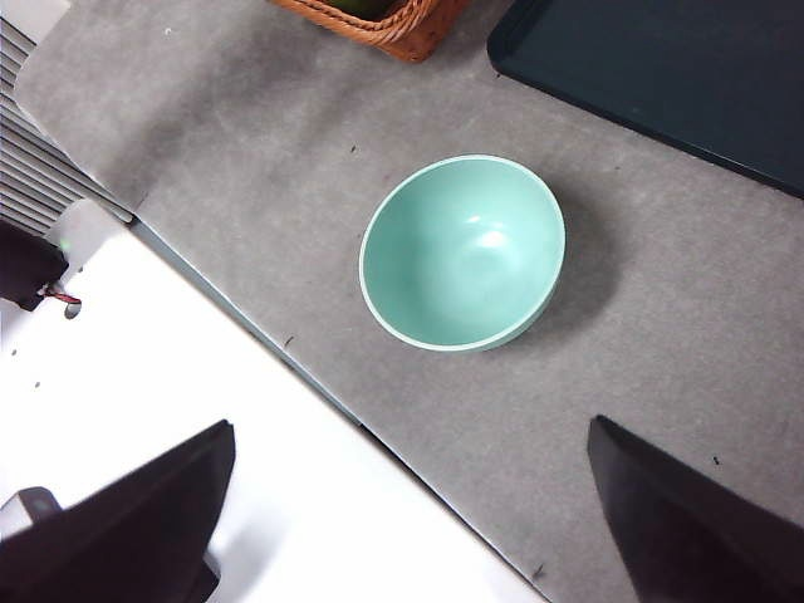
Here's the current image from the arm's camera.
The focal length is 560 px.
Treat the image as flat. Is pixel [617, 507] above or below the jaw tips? below
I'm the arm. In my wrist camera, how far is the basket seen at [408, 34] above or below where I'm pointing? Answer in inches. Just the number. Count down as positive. -4.0
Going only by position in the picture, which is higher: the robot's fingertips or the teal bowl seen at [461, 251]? the teal bowl seen at [461, 251]
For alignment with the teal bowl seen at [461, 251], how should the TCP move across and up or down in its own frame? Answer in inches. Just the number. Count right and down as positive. (1.3, 1.3)
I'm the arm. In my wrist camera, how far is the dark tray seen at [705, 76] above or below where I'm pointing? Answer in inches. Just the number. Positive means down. -2.9
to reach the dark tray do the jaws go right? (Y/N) Y
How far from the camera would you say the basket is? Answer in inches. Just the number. 15.9
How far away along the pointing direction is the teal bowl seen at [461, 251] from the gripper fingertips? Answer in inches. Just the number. 9.9
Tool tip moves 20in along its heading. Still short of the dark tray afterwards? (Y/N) N
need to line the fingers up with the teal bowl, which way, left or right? right
